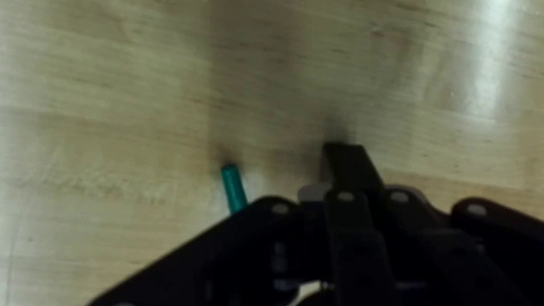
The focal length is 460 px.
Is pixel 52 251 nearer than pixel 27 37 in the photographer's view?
No

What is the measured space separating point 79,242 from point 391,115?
0.392 feet

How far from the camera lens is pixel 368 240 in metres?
0.101

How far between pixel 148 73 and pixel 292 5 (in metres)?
0.052

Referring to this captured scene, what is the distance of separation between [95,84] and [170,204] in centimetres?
4.8

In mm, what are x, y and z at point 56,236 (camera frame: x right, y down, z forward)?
(-73, 28, 156)

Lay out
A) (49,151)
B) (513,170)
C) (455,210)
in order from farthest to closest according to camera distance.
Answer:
(513,170)
(49,151)
(455,210)

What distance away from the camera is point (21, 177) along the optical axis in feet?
0.484

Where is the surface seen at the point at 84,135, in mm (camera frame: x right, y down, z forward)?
(-61, -6, 148)

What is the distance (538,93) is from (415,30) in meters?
0.061

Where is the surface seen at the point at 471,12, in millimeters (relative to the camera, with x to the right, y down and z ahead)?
(72, -51, 165)

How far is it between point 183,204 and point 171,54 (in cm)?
5.2

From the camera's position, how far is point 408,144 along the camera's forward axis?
17.5 cm

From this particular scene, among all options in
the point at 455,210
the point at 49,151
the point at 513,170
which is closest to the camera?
the point at 455,210

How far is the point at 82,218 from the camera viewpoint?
0.156 metres

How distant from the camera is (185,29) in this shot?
0.475 feet

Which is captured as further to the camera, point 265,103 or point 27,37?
point 265,103

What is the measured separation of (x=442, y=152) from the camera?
179 millimetres

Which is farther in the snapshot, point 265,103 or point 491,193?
point 491,193

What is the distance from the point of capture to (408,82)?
16.7 cm

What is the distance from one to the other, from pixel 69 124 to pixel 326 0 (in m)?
0.094

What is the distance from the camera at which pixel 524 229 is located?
11.3 centimetres

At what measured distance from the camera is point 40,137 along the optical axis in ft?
0.476
